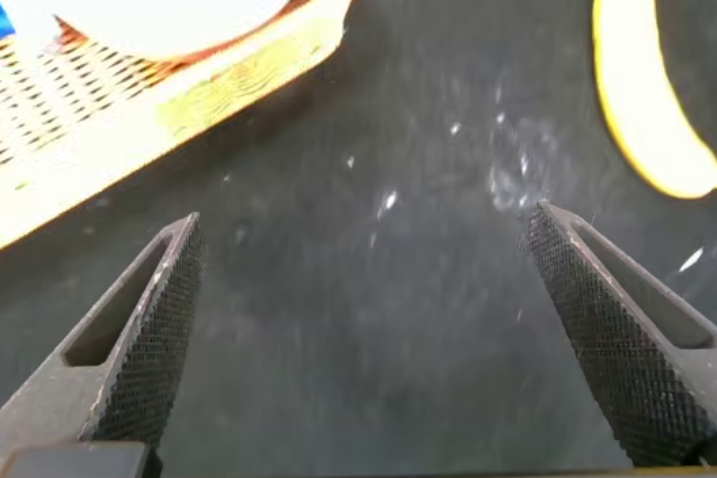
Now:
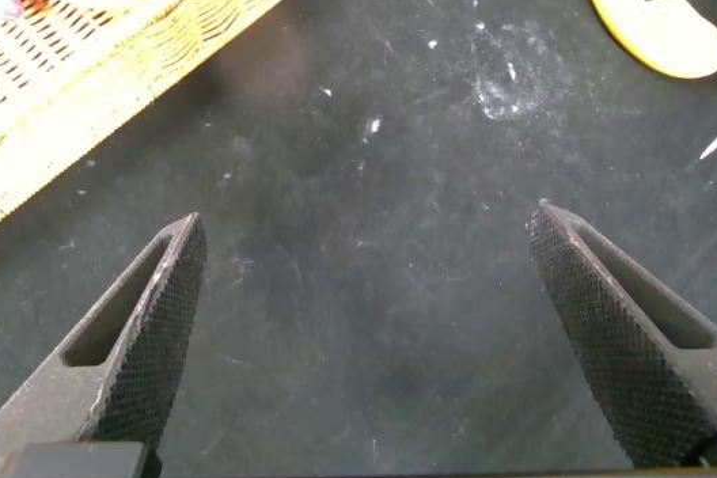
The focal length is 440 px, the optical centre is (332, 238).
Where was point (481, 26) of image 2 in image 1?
[501, 117]
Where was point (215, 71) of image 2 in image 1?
[242, 127]
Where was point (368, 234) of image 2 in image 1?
[371, 307]
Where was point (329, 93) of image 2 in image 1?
[351, 163]
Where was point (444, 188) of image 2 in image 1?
[449, 270]
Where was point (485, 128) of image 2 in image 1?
[493, 216]
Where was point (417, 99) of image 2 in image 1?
[433, 180]
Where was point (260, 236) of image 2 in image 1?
[265, 298]
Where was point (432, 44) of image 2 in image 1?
[454, 129]
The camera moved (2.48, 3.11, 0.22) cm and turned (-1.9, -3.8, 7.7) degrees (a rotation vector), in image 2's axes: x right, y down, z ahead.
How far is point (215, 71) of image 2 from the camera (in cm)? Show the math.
Match in image 1: (242, 127)
Lens distortion: small
Corrected for the turn = (242, 127) rotated by (1.9, 3.8, -7.7) degrees = (256, 124)
Parallax in y = 124 - 71 = 53 px
Pixels from centre = 124 - 238 = -114 px
Depth = (focal length × move down - pixels from centre × move ahead) / parallax = (440 × 3.11 - (-114) × 0.22) / 53 = (1368.4 - (-25.08)) / 53 = 1393.48 / 53 = 26.3 cm
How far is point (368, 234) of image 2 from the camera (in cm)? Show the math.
Match in image 1: (371, 307)
Lens distortion: small
Corrected for the turn = (371, 307) rotated by (1.9, 3.8, -7.7) degrees = (408, 285)
Parallax in y = 285 - 234 = 51 px
Pixels from centre = 285 - 238 = 47 px
Depth = (focal length × move down - pixels from centre × move ahead) / parallax = (440 × 3.11 - 47 × 0.22) / 51 = (1368.4 - 10.34) / 51 = 1358.06 / 51 = 26.6 cm
